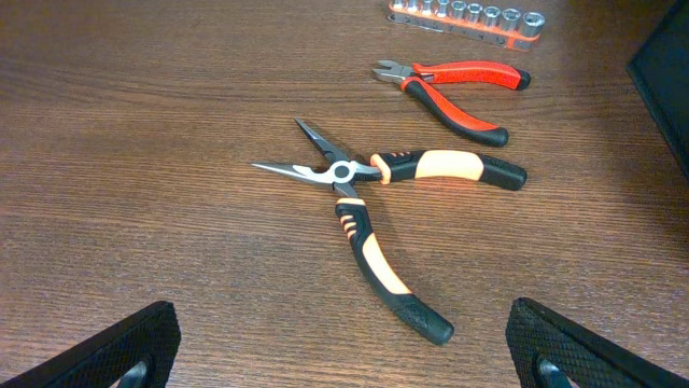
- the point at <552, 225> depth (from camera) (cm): 20
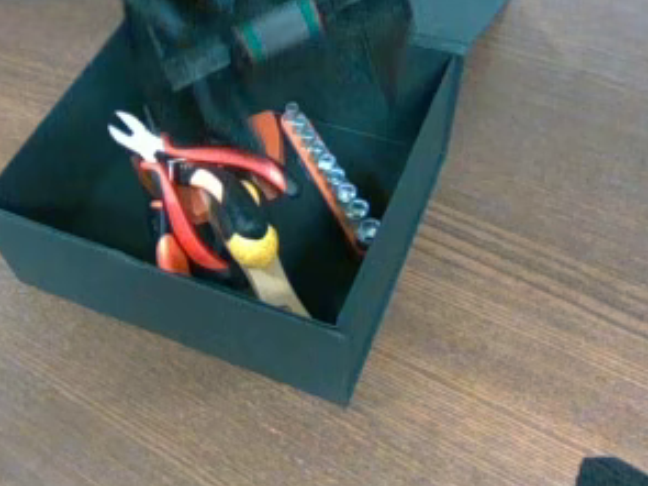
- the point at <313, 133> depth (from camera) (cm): 45
